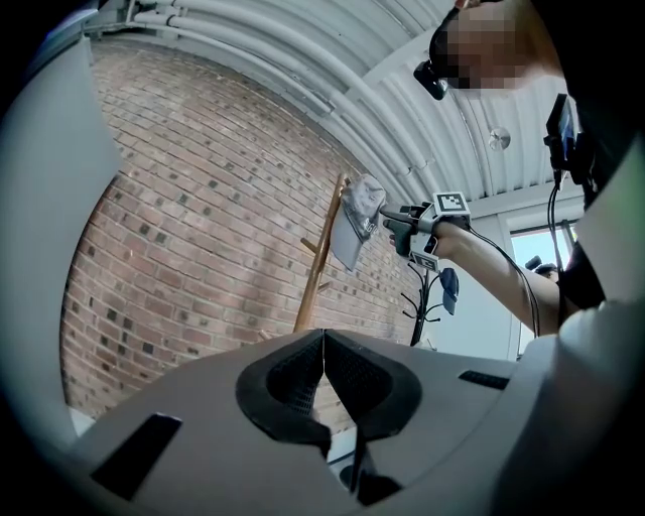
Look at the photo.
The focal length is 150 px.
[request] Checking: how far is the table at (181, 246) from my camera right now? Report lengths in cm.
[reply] This photo doesn't show any table.
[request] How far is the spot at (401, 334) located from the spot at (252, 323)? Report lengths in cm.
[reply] roughly 139.8 cm
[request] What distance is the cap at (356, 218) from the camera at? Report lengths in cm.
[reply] roughly 33.3 cm
